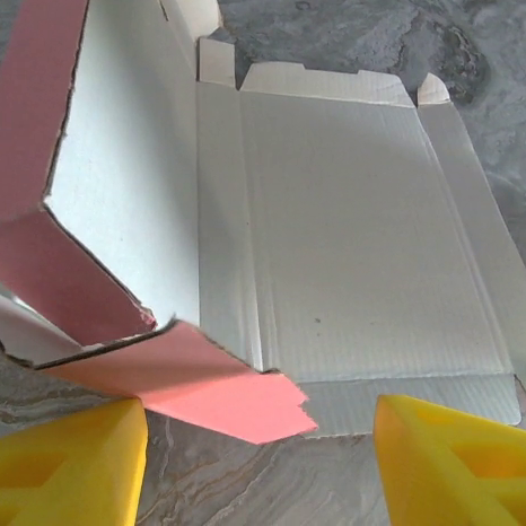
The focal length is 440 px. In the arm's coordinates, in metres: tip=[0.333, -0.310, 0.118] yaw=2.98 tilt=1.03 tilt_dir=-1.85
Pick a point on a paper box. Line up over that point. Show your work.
Paper box: at (215, 254)
Going straight down, the gripper lands at: (212, 477)
Offset right in the picture ≈ -0.004 m
Offset up in the picture ≈ 0.102 m
Picture right, in the arm's axes = (cos(yaw), sin(yaw)) = (cos(2.98), sin(2.98)) = (-0.987, 0.161)
Picture up, in the arm's axes = (-sin(yaw), cos(yaw)) = (-0.161, -0.987)
Move = offset right × picture right + offset up × picture up = -0.004 × (-0.987, 0.161) + 0.102 × (-0.161, -0.987) = (-0.012, -0.101) m
Target = tip + move = (0.333, -0.310) + (-0.012, -0.101) = (0.321, -0.411) m
Length of the move = √((-0.012)² + (-0.101)²) = 0.102 m
Lined up before the move (within 0.02 m)? 0.102 ≥ 0.02, so no
